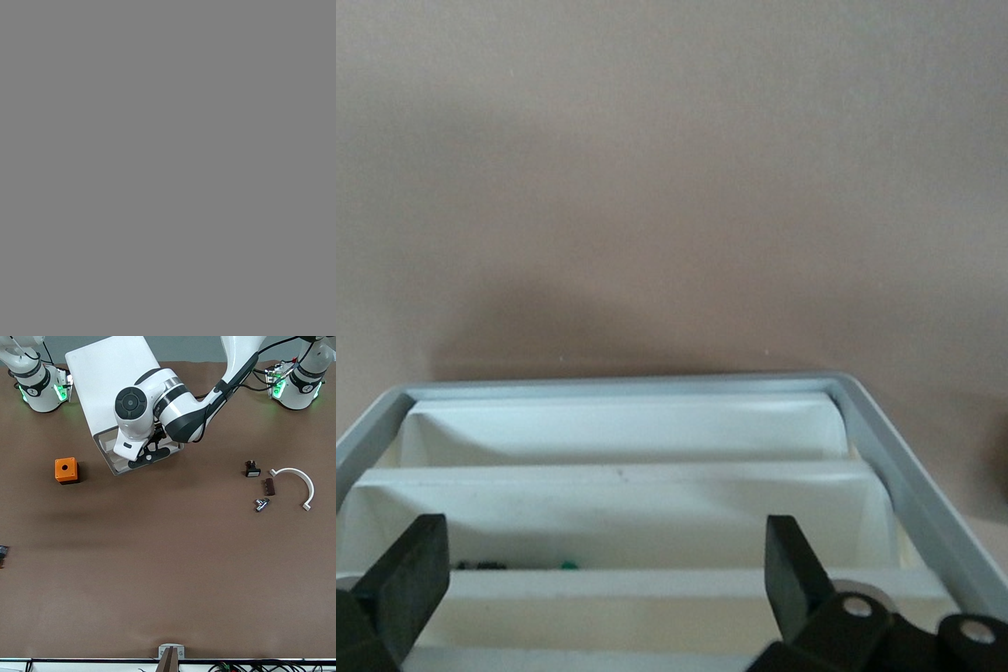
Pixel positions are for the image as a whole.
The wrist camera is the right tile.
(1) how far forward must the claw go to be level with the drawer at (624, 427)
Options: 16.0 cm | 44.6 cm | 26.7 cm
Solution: 16.0 cm
